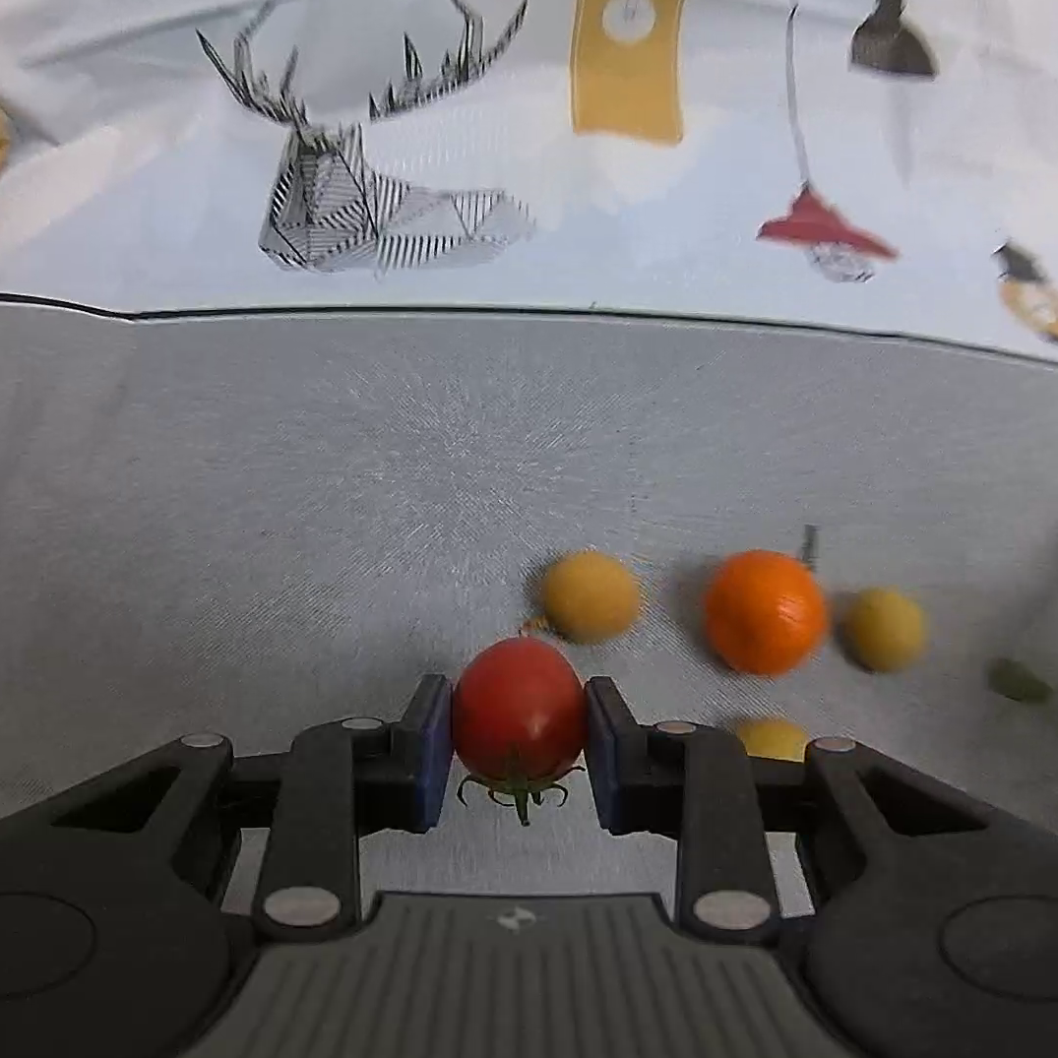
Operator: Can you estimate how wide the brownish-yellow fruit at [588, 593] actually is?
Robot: Approximately 0.031m.
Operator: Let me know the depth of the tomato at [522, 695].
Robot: Approximately 0.134m.
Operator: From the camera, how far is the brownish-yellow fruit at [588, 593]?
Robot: Approximately 0.221m.
